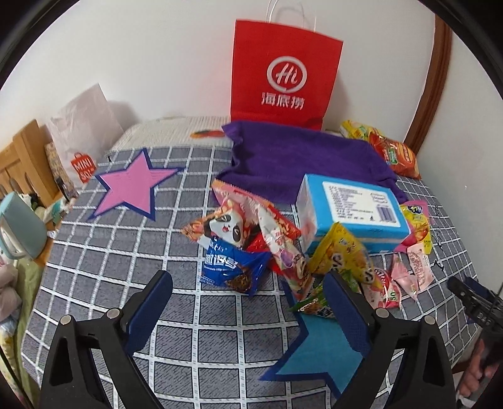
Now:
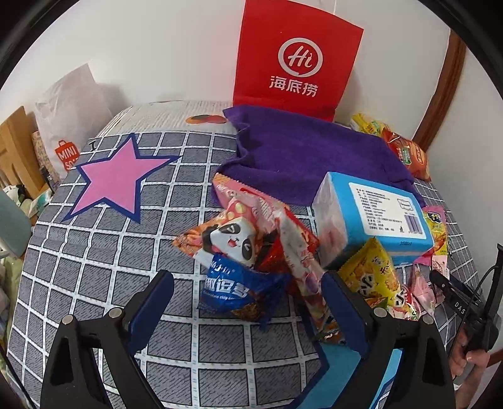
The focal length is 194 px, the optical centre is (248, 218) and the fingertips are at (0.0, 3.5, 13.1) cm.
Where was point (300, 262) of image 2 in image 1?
[275, 241]
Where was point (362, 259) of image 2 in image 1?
[331, 242]
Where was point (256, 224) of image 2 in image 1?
[243, 215]
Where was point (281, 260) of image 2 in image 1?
[263, 242]
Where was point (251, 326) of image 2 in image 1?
[241, 296]
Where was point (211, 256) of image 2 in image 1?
[210, 239]
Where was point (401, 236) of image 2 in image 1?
[371, 224]
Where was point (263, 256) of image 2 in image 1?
[250, 241]
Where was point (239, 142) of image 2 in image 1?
[233, 154]
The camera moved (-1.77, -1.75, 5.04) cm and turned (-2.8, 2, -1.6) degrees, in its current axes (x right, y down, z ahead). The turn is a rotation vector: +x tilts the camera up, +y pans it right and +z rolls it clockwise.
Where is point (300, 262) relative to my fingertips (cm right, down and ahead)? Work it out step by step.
Same point in image 1: (275, 241)
Lens distortion: too large to triangulate
Estimated depth ~ 12.8 cm
Right of the camera ~ 3.6 cm
Down from the camera ~ 3.0 cm
From the fingertips = (right, down, depth) - fingertips = (3.6, 3.0, 12.8) - (0.0, 3.5, 13.1) = (3.6, -0.5, -0.3) cm
Would closing now pinch that exact spot? maybe
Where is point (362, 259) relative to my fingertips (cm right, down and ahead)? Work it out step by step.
Same point in image 1: (331, 242)
Lens distortion: too large to triangulate
Estimated depth ~ 14.0 cm
Right of the camera ~ 9.5 cm
Down from the camera ~ 3.4 cm
From the fingertips = (right, down, depth) - fingertips = (9.5, 3.4, 14.0) - (0.0, 3.5, 13.1) = (9.5, -0.1, 0.9) cm
Would closing now pinch that exact spot? no
